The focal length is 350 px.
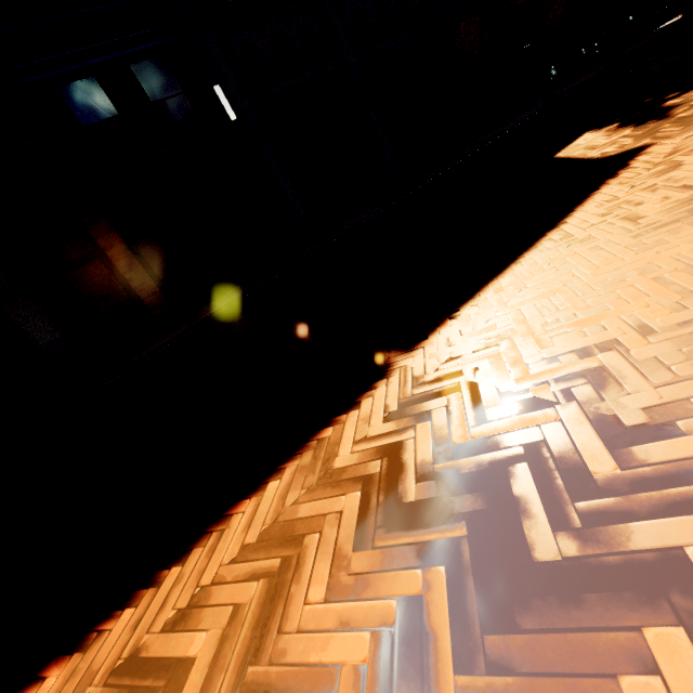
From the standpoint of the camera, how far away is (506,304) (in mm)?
2314

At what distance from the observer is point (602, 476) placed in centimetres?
111

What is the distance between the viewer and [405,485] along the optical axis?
1.45m

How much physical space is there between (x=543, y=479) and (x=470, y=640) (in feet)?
1.80

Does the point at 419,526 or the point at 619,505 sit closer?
the point at 619,505

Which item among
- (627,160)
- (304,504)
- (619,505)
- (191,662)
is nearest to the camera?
(619,505)

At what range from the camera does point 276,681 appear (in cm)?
106

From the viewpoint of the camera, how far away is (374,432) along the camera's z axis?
6.05 ft

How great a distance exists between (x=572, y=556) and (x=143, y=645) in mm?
1643

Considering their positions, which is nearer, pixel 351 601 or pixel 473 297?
pixel 351 601

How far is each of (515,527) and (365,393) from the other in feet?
4.00

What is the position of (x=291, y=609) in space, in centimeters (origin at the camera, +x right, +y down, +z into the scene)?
(-19, 93, 123)

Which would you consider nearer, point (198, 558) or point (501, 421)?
point (501, 421)

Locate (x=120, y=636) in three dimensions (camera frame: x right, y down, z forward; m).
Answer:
(-0.98, 1.26, 1.50)

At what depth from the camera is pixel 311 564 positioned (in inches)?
53.0

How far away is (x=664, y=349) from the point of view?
1409 millimetres

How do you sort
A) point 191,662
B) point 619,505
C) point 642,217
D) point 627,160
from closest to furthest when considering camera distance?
1. point 619,505
2. point 191,662
3. point 642,217
4. point 627,160

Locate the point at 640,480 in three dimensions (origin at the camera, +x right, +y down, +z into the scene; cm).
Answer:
(89, 41, 105)

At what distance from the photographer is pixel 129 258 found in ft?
29.3

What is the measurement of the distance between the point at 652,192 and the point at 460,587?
10.7ft

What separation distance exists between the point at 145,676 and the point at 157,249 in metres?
10.1

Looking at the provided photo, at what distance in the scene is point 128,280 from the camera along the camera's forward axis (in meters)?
8.97

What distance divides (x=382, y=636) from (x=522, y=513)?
0.57m
